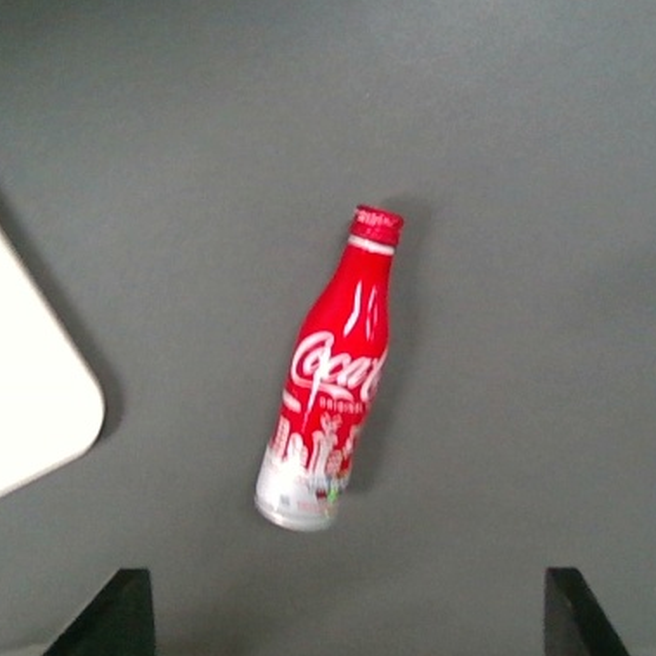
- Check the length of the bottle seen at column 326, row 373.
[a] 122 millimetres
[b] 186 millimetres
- b
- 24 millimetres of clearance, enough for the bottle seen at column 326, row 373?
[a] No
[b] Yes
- a
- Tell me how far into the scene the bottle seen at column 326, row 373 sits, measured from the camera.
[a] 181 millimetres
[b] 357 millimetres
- b
